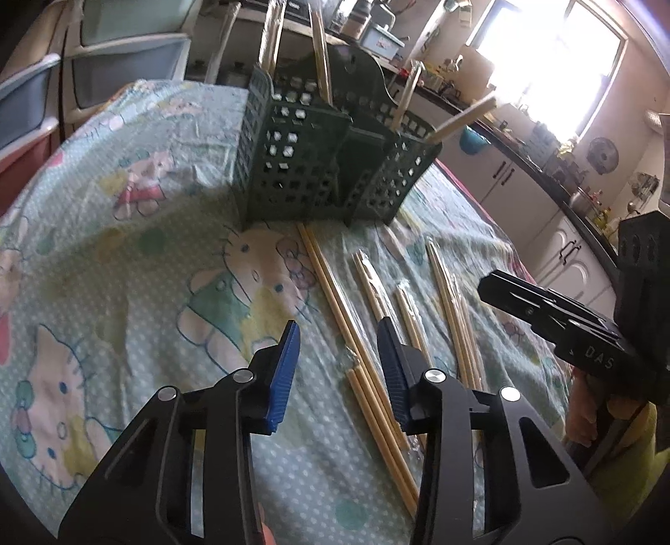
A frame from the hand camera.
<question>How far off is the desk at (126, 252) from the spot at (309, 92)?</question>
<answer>Approximately 7.9 inches</answer>
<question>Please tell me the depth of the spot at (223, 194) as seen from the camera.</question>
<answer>Approximately 8.4 inches</answer>
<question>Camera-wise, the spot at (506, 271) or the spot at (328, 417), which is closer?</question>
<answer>The spot at (328, 417)</answer>
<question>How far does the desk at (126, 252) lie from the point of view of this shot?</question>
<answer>Approximately 5.4 inches</answer>
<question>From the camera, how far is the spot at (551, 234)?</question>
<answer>Approximately 41.2 inches</answer>
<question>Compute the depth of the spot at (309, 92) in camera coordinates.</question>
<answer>Approximately 7.6 inches</answer>
